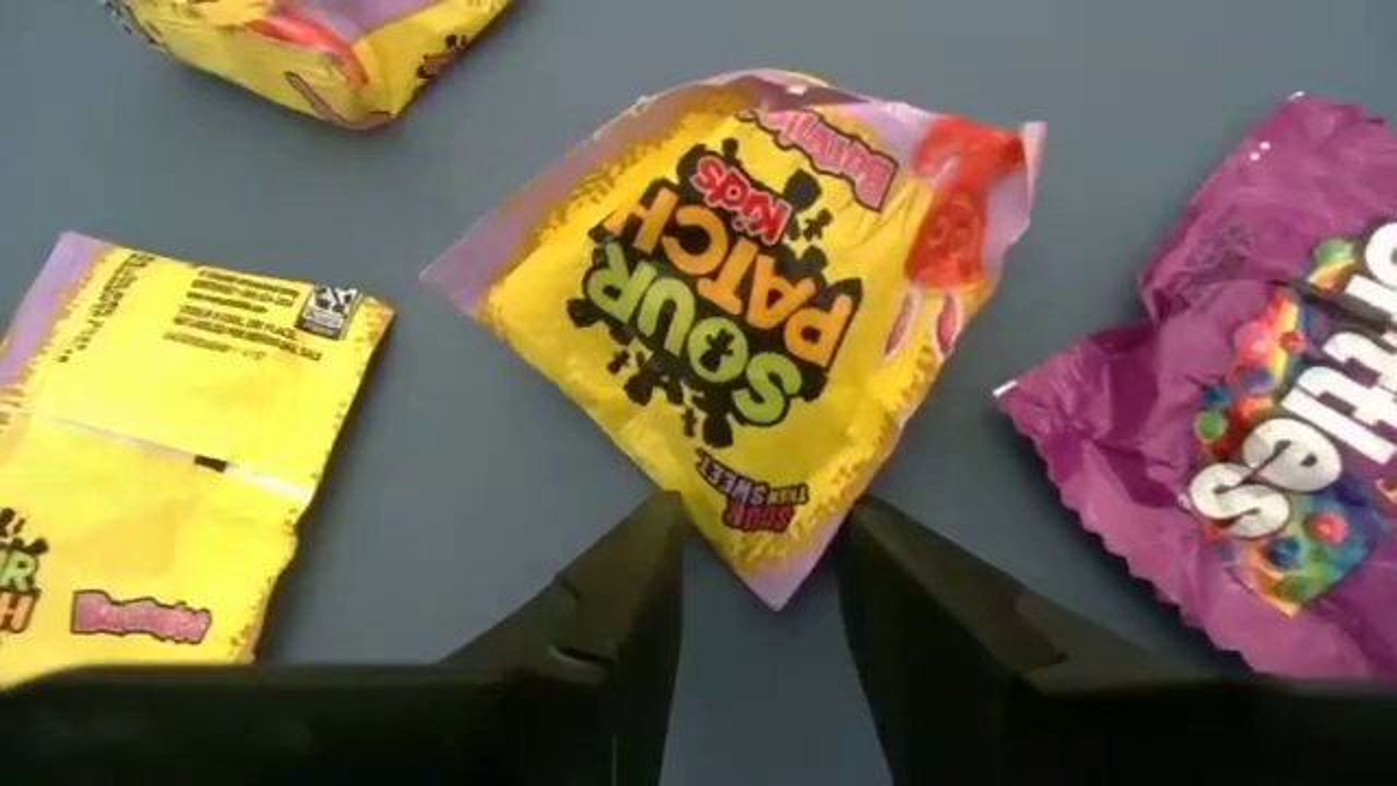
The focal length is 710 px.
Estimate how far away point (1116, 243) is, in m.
0.113
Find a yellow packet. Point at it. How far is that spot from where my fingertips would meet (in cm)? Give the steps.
Where the fingertips would meet: at (771, 518), depth ≈ 10.9 cm
Yellow packet: at (754, 241), depth ≈ 9.4 cm
Ahead = object depth - fingertip depth = 9.4 - 10.9 = -1.5 cm
Right of the fingertips ≈ -0.4 cm
Down from the fingertips ≈ -3.9 cm
Total distance = √(ahead² + right² + down²) = √((-1.5)² + (-0.4)² + (-3.9)²) = 4.2 cm
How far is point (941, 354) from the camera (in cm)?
9.7
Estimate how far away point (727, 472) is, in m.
0.099
